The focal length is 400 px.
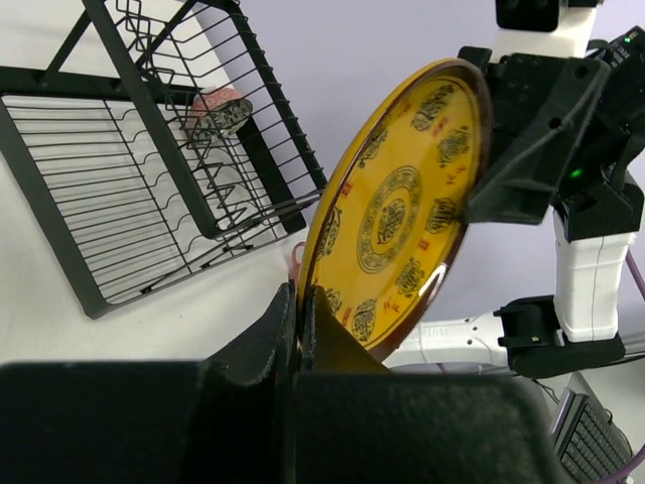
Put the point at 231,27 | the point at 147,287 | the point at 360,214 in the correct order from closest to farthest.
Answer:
the point at 360,214, the point at 147,287, the point at 231,27

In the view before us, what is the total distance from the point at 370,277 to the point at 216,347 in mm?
434

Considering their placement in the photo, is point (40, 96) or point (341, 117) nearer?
point (40, 96)

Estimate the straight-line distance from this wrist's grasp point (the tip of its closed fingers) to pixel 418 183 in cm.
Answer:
8.9

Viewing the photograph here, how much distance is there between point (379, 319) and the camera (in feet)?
0.694

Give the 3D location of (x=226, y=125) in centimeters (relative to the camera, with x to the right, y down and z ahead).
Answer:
(-16.7, -21.0, 69.4)

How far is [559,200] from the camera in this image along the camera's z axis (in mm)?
353

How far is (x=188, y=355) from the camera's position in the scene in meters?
0.533

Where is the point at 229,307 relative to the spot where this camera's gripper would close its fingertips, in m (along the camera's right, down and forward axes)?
(-0.138, 0.080, 0.470)

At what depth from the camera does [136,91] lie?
314mm

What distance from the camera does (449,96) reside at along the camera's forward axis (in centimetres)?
17.4

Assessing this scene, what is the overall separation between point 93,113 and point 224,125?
0.696ft

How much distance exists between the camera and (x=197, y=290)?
582 mm

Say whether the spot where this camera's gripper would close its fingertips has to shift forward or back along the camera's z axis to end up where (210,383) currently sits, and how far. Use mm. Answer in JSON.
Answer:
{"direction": "back", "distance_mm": 110}

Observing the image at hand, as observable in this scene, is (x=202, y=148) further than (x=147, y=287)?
Yes

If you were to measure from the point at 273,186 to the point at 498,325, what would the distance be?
17.87 inches

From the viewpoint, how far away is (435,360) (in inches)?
22.09

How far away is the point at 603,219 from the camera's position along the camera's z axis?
0.344 m

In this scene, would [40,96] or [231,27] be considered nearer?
[40,96]

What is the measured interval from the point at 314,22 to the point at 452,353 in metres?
0.670

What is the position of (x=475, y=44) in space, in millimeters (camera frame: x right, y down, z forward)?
(269, -349, 683)

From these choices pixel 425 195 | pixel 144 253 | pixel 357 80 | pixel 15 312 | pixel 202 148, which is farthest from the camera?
pixel 357 80

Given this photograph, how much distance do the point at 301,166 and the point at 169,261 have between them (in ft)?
1.421

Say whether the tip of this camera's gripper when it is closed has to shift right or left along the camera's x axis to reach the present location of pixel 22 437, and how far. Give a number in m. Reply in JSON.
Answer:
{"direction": "left", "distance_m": 0.017}

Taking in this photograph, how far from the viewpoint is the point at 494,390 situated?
33mm

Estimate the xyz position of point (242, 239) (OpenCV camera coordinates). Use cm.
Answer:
(-13.3, -0.9, 66.5)

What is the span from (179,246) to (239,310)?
14.1 centimetres
